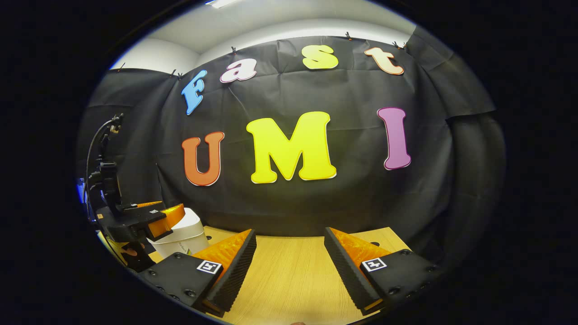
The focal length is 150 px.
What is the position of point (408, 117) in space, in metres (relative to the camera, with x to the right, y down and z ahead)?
(0.546, -0.257, 0.464)

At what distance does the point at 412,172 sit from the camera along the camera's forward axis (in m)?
0.489

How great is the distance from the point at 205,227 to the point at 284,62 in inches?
47.43

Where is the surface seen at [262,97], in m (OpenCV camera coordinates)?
(-0.130, -0.371, 0.606)

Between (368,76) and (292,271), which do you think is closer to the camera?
(292,271)

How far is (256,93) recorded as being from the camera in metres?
0.615

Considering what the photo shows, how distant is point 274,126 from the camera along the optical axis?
57.9cm

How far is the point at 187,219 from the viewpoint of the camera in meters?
0.334

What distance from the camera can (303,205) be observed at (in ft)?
1.937

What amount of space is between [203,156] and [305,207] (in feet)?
1.973

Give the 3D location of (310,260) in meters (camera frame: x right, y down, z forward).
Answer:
(0.079, 0.409, 0.449)

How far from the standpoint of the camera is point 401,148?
0.489 metres

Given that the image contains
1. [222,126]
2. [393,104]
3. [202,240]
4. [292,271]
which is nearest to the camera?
[202,240]

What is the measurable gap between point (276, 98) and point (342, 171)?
46.2 cm

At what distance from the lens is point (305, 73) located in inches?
22.55

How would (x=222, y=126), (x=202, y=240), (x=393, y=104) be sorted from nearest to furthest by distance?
1. (x=202, y=240)
2. (x=393, y=104)
3. (x=222, y=126)

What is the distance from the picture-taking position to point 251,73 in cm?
63.4

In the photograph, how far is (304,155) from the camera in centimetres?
55.9

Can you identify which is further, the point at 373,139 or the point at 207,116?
the point at 207,116

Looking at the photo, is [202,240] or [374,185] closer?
[202,240]

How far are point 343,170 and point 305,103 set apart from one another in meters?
0.357

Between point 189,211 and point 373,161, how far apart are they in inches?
28.99

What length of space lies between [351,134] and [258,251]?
0.688 meters
